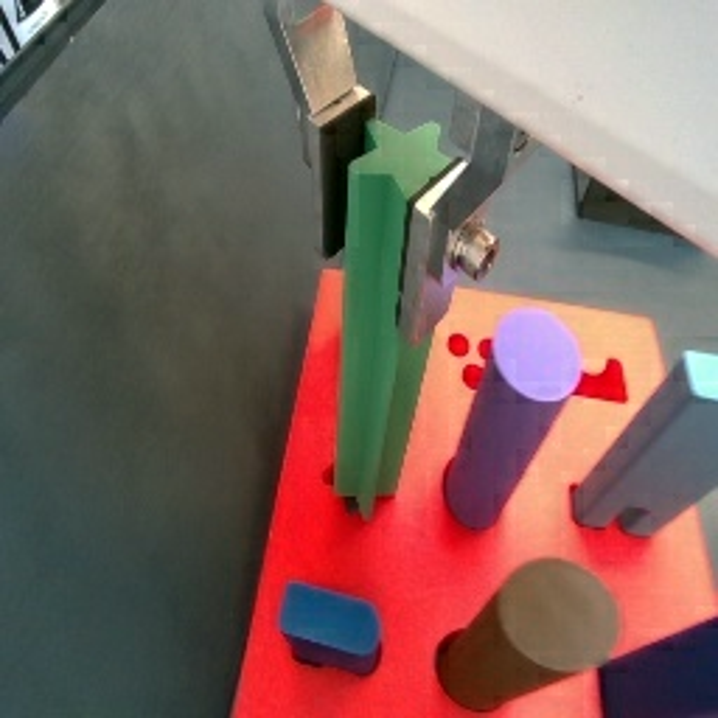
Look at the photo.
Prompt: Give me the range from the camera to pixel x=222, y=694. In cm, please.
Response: 23.7 cm

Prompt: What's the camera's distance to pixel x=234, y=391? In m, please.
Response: 0.276 m

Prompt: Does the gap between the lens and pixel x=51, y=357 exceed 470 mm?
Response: no

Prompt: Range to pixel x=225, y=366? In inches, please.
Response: 10.8 in

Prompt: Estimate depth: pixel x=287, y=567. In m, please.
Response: 0.226 m

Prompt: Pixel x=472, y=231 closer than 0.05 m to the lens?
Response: no

